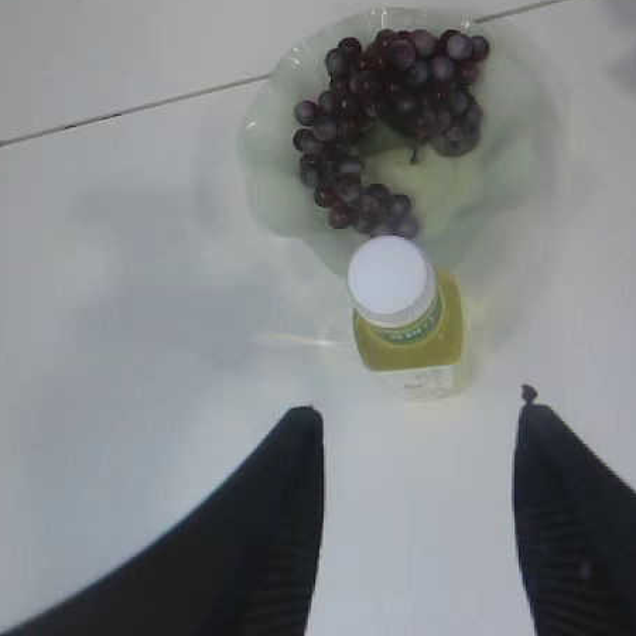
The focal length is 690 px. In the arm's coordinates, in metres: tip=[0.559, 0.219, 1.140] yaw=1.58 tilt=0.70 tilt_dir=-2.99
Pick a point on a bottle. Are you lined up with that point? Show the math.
Bottle: pixel (400, 317)
Spot straight below the gripper: (473, 496)
Offset right in the image ≈ -0.026 m
Offset up in the image ≈ 0.075 m
Image right, in the arm's axes = (cos(yaw), sin(yaw)) = (cos(1.58), sin(1.58)) = (-0.009, 1.000)
Image up, in the arm's axes = (-sin(yaw), cos(yaw)) = (-1.000, -0.009)
Move = offset right × image right + offset up × image up = -0.026 × (-0.009, 1.000) + 0.075 × (-1.000, -0.009) = (-0.075, -0.027) m
Goal = tip + move = (0.559, 0.219) + (-0.075, -0.027) = (0.484, 0.192) m
Distance to move = √((-0.075)² + (-0.027)²) = 0.080 m
Lined up (within 0.02 m)? 0.080 ≥ 0.02, so no
